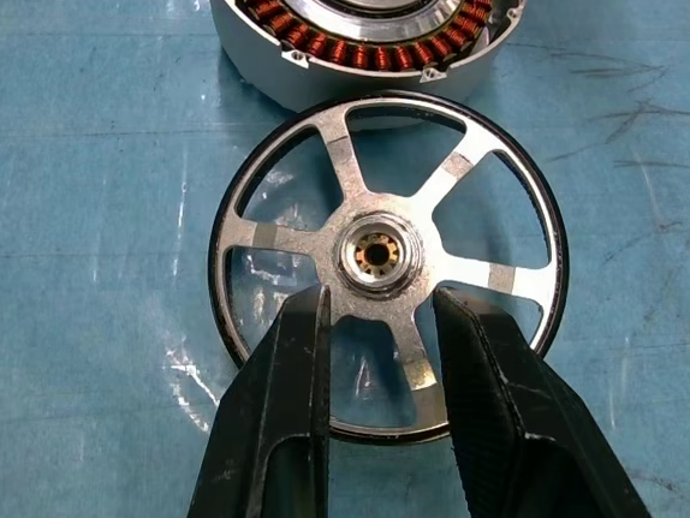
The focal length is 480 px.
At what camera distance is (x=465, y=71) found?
126mm

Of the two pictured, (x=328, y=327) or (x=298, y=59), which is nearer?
(x=328, y=327)

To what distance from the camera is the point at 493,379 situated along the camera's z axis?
7.0 cm

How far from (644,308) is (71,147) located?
0.178 m

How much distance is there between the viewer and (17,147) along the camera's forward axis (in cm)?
13.5

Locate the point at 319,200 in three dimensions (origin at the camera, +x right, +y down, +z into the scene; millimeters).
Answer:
(-8, -17, 140)

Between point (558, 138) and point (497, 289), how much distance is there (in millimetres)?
82

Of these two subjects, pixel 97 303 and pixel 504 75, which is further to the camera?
pixel 504 75

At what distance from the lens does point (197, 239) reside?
134 millimetres

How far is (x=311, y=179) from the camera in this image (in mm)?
141

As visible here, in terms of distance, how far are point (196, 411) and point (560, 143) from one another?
0.459ft

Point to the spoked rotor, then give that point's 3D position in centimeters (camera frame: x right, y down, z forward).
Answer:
(374, 252), at (0.6, -0.1, 10.6)

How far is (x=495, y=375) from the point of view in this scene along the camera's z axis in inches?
2.77

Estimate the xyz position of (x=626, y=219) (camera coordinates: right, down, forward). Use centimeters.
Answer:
(9.1, -1.3, 15.5)

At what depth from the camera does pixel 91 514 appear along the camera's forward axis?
0.368ft

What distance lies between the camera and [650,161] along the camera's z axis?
0.164 m

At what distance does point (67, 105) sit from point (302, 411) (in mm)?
129

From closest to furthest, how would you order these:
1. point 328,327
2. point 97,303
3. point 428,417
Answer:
1. point 328,327
2. point 428,417
3. point 97,303
